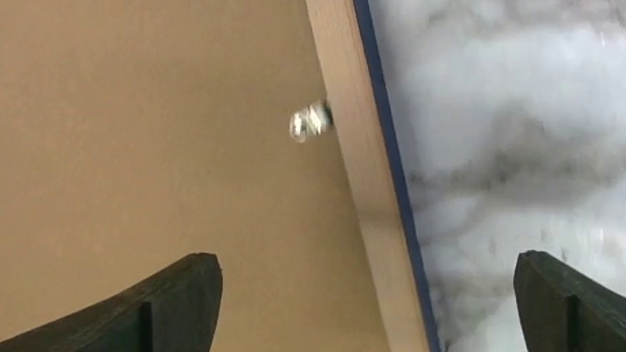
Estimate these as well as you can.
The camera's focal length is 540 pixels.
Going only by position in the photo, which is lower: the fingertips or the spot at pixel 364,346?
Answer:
The spot at pixel 364,346.
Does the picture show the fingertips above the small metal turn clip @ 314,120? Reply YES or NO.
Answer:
NO.
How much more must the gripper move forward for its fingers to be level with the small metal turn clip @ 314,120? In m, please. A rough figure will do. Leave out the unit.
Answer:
0.06
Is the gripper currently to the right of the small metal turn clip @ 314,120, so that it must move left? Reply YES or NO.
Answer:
YES.
